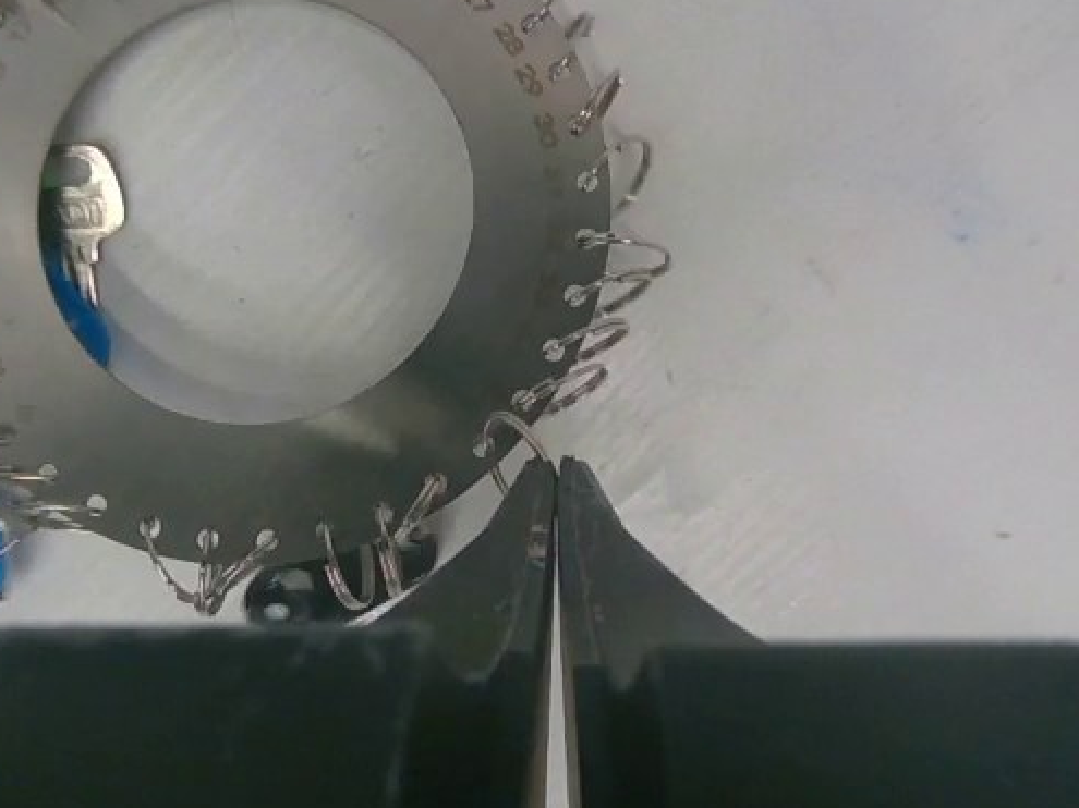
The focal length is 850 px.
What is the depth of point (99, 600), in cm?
19.3
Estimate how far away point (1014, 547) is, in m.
0.220
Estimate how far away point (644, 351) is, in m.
0.200
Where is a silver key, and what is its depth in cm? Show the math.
Position in the image: (92, 205)
Edges: (63, 228), (123, 218)
Apparent span = √((123 − 63)² + (228 − 218)²) = 61 px
Physical span ≈ 1.2 cm
Depth = focal length × physical span ÷ apparent span = 850 × 1.2 ÷ 61 = 16.7 cm
